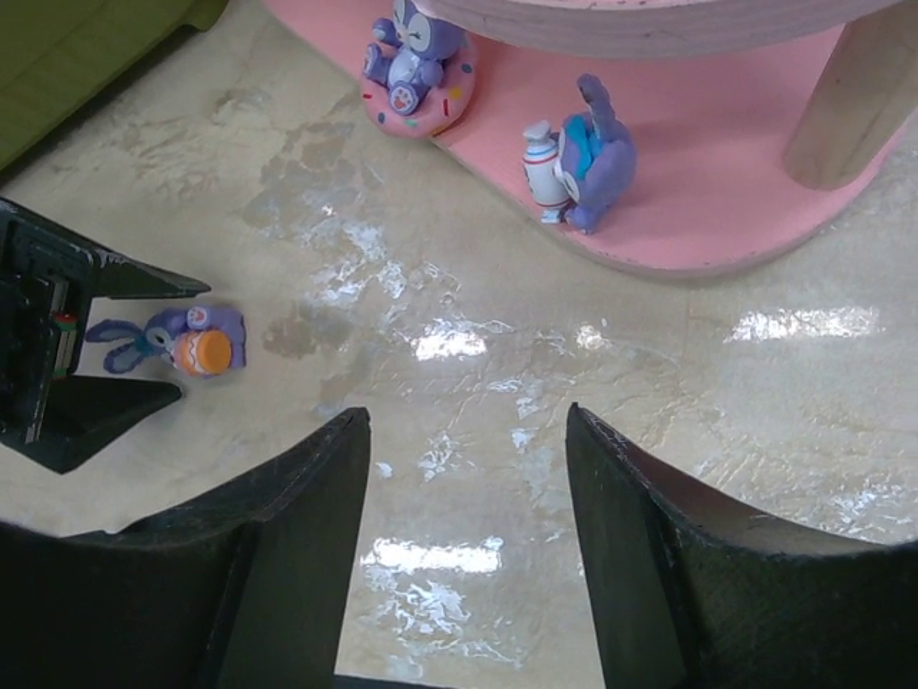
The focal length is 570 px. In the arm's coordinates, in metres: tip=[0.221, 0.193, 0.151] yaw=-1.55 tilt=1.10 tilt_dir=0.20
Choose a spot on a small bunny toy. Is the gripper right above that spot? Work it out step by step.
Small bunny toy: at (198, 338)
Going straight down, the gripper lands at: (562, 440)
Gap right in the picture ≈ -0.189 m
Gap up in the picture ≈ 0.056 m
Picture right, in the arm's axes = (cos(yaw), sin(yaw)) = (cos(-1.55), sin(-1.55)) = (0.021, -1.000)
Picture up, in the arm's axes = (-sin(yaw), cos(yaw)) = (1.000, 0.021)
Move = gap right × picture right + gap up × picture up = -0.189 × (0.021, -1.000) + 0.056 × (1.000, 0.021) = (0.052, 0.190) m
Goal = tip + move = (0.221, 0.193) + (0.052, 0.190) = (0.273, 0.383) m
Distance to move = √(0.052² + 0.190²) = 0.197 m
Lined up (within 0.02 m)? 0.197 ≥ 0.02, so no
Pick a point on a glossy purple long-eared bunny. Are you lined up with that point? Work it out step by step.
Glossy purple long-eared bunny: at (425, 42)
Going straight down, the gripper lands at: (562, 440)
Gap right in the picture ≈ -0.039 m
Gap up in the picture ≈ 0.171 m
Picture right, in the arm's axes = (cos(yaw), sin(yaw)) = (cos(-1.55), sin(-1.55)) = (0.021, -1.000)
Picture up, in the arm's axes = (-sin(yaw), cos(yaw)) = (1.000, 0.021)
Move = gap right × picture right + gap up × picture up = -0.039 × (0.021, -1.000) + 0.171 × (1.000, 0.021) = (0.170, 0.043) m
Goal = tip + move = (0.221, 0.193) + (0.170, 0.043) = (0.391, 0.236) m
Distance to move = √(0.170² + 0.043²) = 0.175 m
Lined up (within 0.02 m)? 0.175 ≥ 0.02, so no
